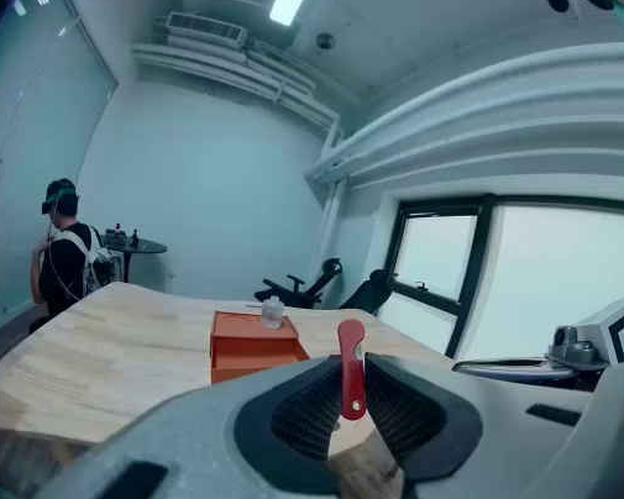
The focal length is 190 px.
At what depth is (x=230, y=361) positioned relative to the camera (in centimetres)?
43.4

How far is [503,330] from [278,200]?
2.611m

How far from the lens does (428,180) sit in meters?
1.278

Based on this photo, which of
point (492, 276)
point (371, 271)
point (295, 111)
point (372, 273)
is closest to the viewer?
point (492, 276)

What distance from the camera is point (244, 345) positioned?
0.460 meters

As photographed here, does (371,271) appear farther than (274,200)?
No

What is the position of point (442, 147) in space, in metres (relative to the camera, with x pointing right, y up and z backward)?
(0.899, 0.758, -1.051)

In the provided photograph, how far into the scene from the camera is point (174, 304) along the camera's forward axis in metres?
0.660

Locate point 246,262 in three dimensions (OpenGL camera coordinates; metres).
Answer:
(-0.824, -0.156, -2.337)

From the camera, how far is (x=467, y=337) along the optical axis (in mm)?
947

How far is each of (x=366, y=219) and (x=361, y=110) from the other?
1725 millimetres

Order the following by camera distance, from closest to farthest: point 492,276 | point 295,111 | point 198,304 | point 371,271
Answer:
point 198,304 < point 492,276 < point 371,271 < point 295,111

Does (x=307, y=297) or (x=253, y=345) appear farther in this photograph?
(x=307, y=297)

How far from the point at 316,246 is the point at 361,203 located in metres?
0.744

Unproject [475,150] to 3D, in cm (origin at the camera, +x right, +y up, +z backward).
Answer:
(104.7, 70.0, -88.5)

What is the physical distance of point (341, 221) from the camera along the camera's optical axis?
234.8 centimetres

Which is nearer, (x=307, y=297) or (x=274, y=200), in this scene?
(x=307, y=297)

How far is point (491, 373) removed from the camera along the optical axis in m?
0.086

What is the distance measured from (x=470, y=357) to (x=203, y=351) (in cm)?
154.7

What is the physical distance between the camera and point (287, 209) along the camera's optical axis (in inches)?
97.01

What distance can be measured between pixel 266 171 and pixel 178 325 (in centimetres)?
216.7

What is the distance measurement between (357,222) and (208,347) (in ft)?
6.007

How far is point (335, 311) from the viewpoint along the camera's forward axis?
1046 mm
